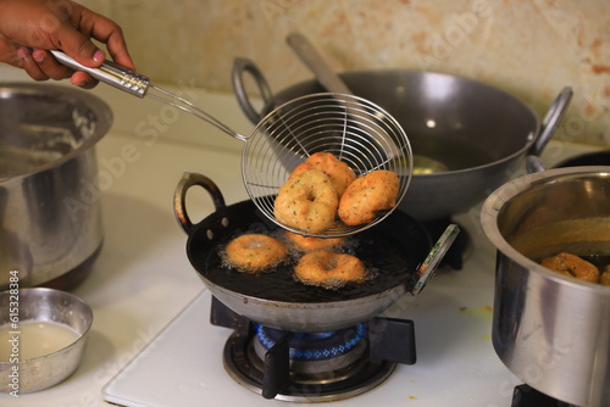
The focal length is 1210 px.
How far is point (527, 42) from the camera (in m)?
1.596
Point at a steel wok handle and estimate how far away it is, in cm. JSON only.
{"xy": [552, 121], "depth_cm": 145.3}
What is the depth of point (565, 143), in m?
1.615
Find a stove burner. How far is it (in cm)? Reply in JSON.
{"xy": [314, 356], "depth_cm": 131.4}
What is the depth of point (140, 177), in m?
1.739
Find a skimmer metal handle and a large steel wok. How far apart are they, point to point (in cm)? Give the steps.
Skimmer metal handle: pixel (110, 74), depth: about 133.6 cm
Large steel wok: pixel (438, 129), depth: about 160.5 cm
Difference across the image: about 39.4 cm
Depth difference = 160.5 - 133.6 = 26.9 cm
Distance = sqrt(difference across the image^2 + depth difference^2) = sqrt(39.4^2 + 26.9^2) = 47.7 cm
